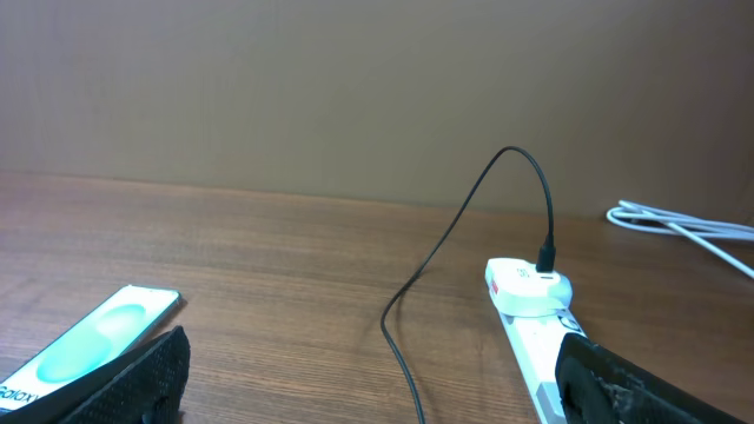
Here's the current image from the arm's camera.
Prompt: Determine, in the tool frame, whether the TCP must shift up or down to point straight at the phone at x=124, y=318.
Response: down

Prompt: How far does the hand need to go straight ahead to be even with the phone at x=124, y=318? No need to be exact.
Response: around 21 cm

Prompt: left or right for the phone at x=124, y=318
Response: left

